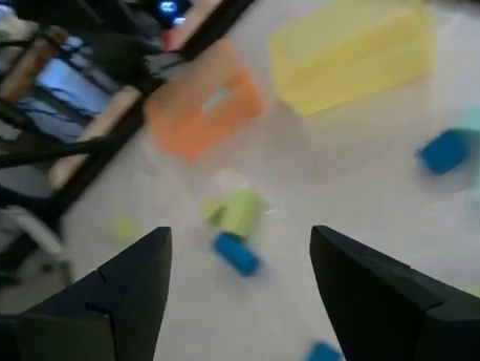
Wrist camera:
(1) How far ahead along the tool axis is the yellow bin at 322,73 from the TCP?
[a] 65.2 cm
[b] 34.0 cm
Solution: b
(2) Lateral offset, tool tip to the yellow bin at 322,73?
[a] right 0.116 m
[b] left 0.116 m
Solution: a
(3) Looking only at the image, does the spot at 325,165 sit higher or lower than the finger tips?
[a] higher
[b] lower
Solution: a
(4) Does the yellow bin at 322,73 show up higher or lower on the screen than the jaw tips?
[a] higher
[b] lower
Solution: a
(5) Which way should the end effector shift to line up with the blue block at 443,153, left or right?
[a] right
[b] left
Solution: a
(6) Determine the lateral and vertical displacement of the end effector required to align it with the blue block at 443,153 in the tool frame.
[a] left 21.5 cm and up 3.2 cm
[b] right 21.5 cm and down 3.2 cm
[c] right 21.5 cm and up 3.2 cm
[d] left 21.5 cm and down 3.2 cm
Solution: b
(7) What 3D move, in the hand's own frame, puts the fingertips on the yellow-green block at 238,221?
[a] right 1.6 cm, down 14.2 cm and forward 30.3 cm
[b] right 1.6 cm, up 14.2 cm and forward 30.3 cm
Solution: a
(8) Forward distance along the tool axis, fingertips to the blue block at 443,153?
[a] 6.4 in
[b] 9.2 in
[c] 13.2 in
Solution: b
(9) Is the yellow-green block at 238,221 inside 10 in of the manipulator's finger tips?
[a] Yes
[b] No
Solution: b
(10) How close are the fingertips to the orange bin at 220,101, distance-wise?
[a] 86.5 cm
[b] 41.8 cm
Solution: b
